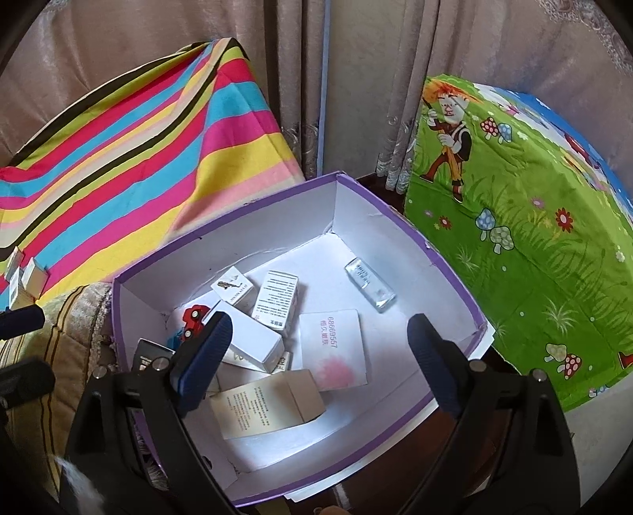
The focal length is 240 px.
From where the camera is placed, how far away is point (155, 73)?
0.414 meters

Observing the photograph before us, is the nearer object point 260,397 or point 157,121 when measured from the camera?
point 260,397

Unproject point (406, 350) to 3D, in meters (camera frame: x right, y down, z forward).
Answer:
(0.107, 0.127, 0.268)

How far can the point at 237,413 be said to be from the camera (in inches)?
6.85

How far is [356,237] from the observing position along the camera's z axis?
323 mm

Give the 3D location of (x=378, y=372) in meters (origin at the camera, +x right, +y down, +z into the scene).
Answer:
(0.068, 0.148, 0.253)

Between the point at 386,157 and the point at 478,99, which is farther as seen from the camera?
the point at 386,157

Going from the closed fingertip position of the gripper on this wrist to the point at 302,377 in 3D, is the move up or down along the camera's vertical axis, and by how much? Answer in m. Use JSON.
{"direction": "down", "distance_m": 0.078}

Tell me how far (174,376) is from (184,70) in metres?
0.708

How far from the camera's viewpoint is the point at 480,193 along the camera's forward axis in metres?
0.378

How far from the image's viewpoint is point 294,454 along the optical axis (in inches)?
7.64

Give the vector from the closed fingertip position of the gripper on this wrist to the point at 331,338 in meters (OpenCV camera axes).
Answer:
(0.011, 0.060, 0.116)

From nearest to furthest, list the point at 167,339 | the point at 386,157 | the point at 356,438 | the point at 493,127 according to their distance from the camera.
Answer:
1. the point at 356,438
2. the point at 167,339
3. the point at 493,127
4. the point at 386,157

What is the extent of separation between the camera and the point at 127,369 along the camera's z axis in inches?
5.65

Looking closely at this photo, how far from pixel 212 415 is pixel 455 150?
1.858ft

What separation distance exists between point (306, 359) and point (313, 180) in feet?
0.636

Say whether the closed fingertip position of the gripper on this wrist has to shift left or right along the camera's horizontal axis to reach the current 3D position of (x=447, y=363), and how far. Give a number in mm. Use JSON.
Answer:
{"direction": "right", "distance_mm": 44}

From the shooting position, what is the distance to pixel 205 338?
85 millimetres

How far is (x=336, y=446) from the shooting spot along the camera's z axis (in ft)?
0.536

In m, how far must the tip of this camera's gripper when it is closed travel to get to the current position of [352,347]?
0.136

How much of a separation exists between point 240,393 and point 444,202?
502 millimetres

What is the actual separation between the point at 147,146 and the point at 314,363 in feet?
1.494

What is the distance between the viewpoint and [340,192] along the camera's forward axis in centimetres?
29.6

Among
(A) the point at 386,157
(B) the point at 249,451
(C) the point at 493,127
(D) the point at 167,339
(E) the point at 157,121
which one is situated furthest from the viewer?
(A) the point at 386,157

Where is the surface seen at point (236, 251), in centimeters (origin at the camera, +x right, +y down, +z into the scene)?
(-10.1, 0.6, 28.2)

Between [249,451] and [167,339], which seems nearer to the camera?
[249,451]

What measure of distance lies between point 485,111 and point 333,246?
1.138 ft
